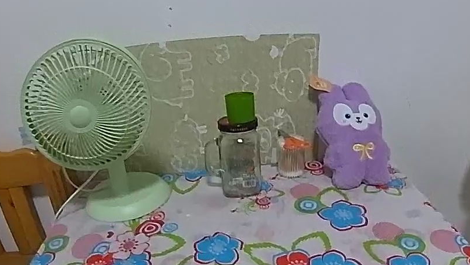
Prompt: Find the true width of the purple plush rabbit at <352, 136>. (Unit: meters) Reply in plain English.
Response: I'd put it at 0.117m.

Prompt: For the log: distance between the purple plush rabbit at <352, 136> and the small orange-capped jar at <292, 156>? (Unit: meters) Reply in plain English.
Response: That's roughly 0.126m.

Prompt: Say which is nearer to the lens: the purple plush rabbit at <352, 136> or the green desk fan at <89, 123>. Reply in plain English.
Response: Should be the green desk fan.

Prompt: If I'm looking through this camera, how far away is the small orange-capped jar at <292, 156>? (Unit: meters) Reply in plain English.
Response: The small orange-capped jar at <292, 156> sits about 0.715m away.

